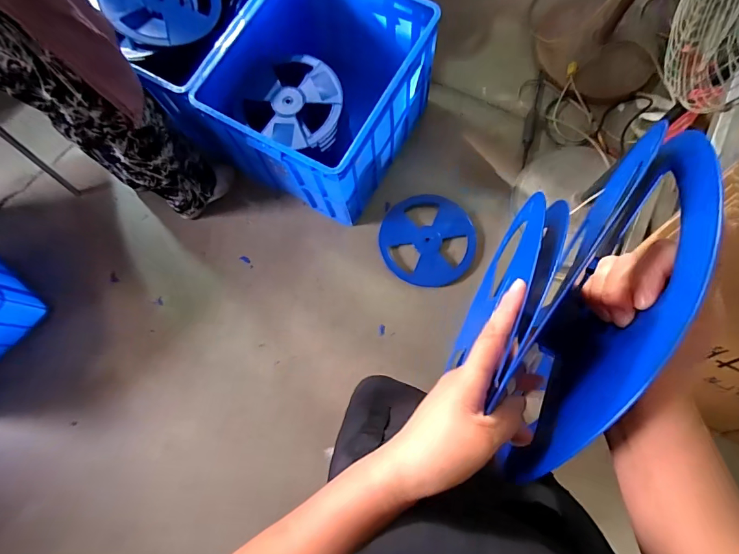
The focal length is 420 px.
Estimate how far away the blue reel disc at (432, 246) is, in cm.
140.7
